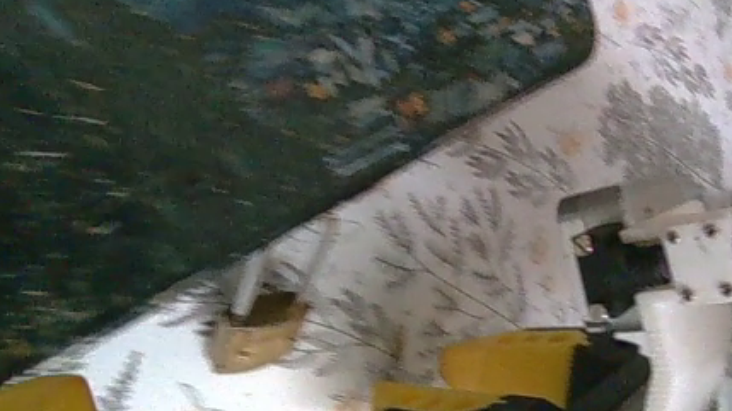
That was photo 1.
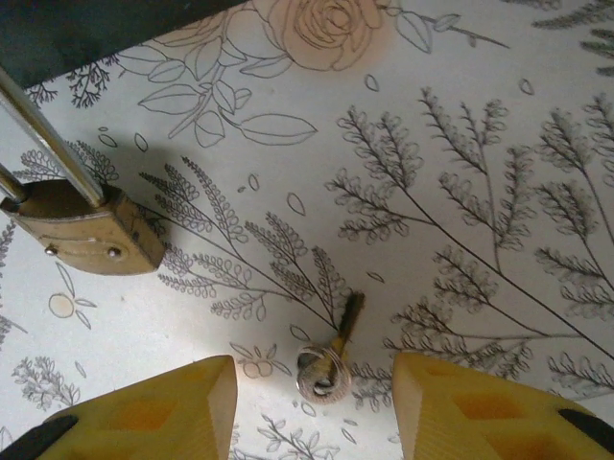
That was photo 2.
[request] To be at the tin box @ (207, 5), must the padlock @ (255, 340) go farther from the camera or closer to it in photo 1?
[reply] closer
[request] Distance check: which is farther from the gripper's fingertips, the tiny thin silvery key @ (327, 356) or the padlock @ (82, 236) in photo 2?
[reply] padlock
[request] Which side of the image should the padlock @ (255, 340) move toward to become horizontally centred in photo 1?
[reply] right
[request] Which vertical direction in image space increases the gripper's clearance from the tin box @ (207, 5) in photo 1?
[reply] down
